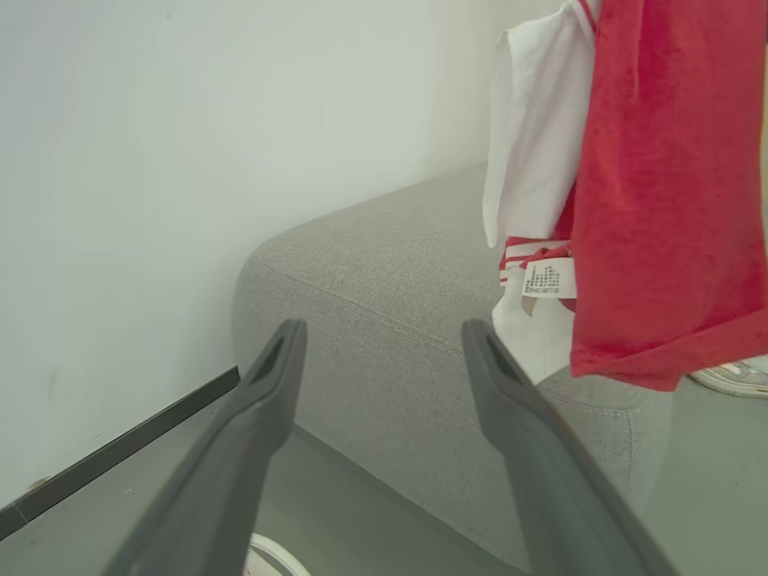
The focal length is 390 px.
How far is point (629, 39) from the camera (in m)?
0.20
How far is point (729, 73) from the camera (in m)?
0.19
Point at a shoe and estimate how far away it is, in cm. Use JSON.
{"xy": [737, 380], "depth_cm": 80.2}
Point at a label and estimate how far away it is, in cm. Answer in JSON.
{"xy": [551, 271], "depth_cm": 24.7}
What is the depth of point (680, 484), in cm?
61.4
